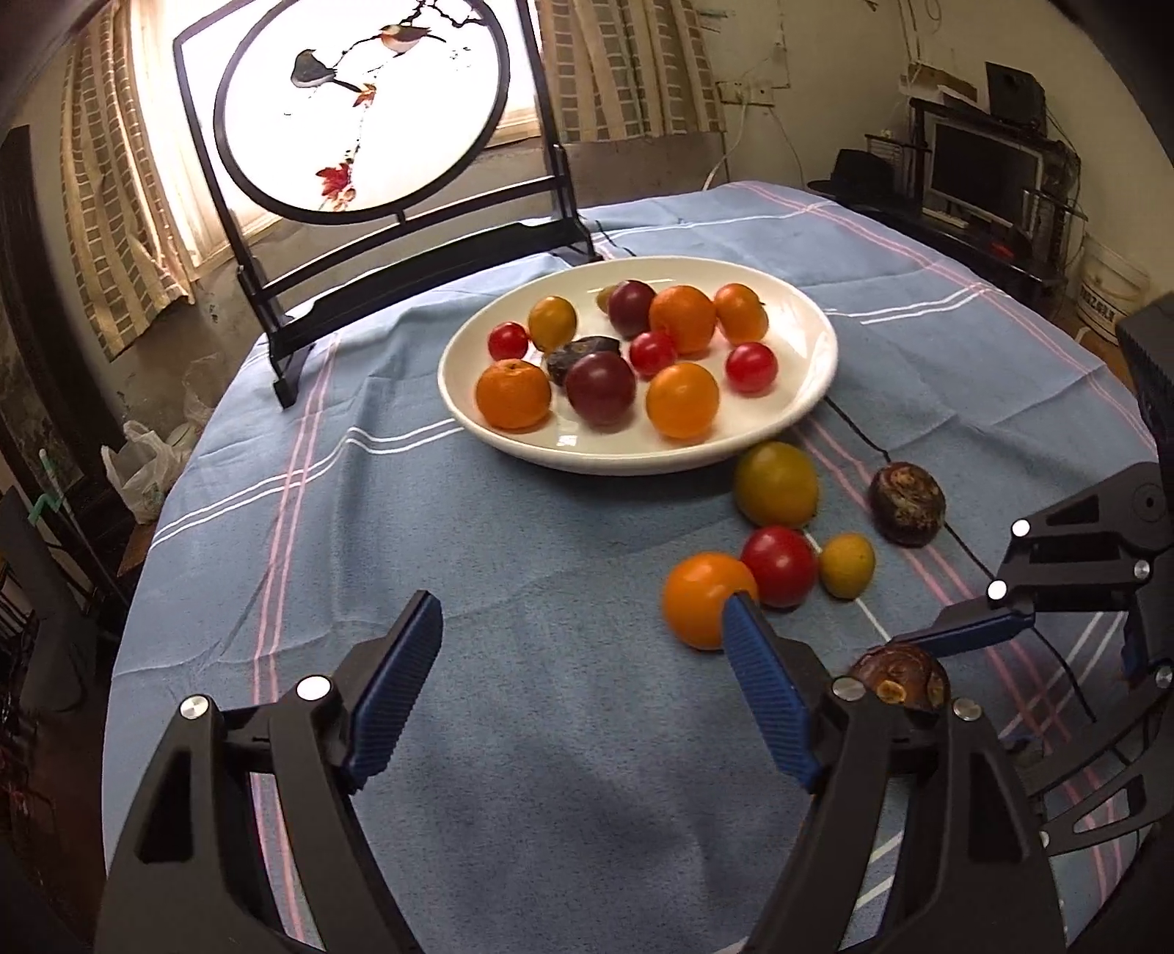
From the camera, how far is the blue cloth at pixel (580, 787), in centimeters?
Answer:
12.6 centimeters
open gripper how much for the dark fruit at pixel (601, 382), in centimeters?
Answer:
3.6 centimeters
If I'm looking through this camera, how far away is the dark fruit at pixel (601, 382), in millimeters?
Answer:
224 millimeters
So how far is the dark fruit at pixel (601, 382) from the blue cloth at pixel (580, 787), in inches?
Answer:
7.1 inches
